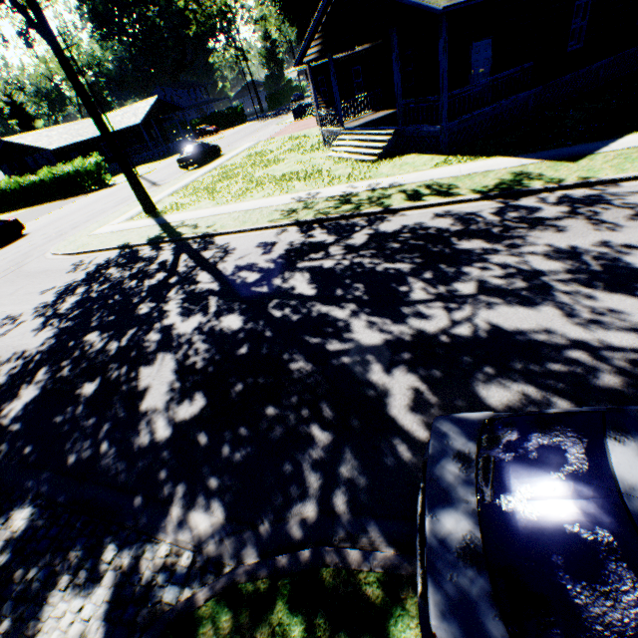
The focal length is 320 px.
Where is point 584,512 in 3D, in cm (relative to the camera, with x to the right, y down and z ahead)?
(156, 114, 188)

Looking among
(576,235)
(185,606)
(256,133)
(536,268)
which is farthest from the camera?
(256,133)

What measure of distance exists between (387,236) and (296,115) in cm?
3714

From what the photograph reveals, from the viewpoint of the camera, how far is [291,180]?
15.7 metres

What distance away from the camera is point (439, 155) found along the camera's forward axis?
1330 cm

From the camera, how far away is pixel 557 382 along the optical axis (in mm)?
4145

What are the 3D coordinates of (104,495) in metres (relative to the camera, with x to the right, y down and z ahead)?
(-2.99, 2.47, 4.45)

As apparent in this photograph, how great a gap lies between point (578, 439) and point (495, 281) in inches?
174

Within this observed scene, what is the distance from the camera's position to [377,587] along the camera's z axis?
2.91 meters

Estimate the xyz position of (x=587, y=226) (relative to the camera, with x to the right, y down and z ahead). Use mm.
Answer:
(5635, -1934, 6691)

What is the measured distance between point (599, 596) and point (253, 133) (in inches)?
1825

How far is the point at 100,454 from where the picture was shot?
199 inches

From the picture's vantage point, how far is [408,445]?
3988 millimetres

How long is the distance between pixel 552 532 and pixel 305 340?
4510 mm

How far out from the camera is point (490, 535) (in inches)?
82.7

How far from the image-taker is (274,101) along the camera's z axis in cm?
6769

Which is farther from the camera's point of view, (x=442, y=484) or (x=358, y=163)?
(x=358, y=163)

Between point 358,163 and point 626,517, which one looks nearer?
point 626,517

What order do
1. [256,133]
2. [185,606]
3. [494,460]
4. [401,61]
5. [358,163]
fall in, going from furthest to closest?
[256,133]
[401,61]
[358,163]
[185,606]
[494,460]

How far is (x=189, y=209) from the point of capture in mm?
16500

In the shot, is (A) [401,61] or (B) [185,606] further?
(A) [401,61]

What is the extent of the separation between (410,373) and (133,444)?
4489 mm

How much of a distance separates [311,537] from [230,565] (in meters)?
0.91
